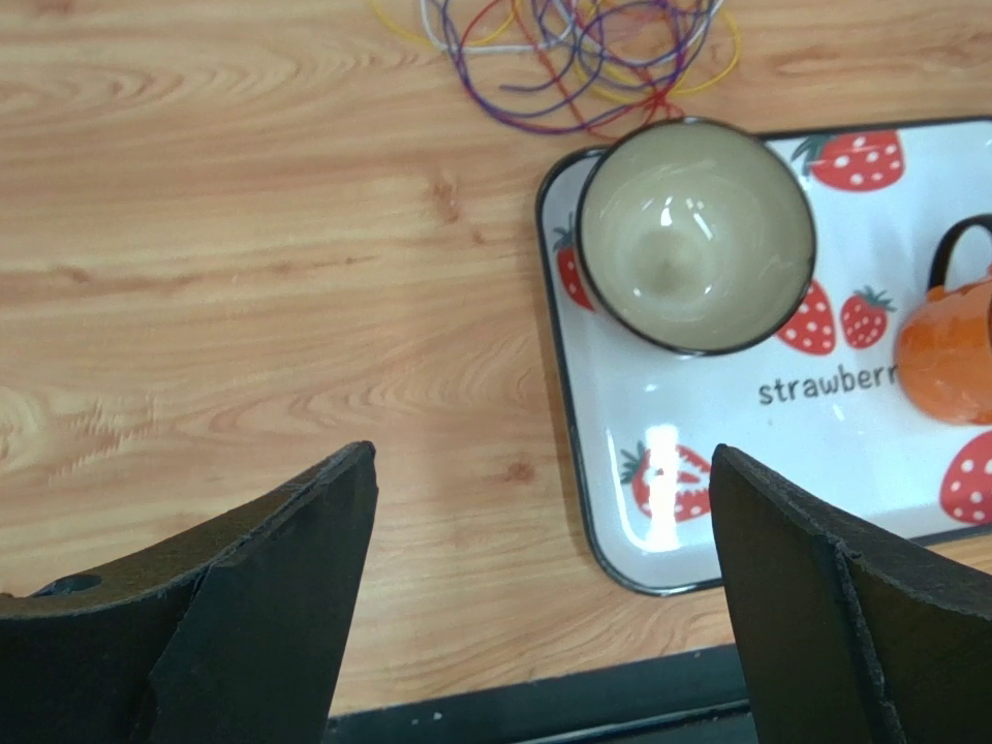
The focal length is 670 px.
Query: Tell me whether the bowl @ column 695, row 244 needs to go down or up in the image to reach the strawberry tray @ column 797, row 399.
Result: Down.
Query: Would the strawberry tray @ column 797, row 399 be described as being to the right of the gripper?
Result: Yes.
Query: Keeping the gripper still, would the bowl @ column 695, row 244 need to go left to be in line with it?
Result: Yes.
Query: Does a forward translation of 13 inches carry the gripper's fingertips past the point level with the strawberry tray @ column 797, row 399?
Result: Yes.
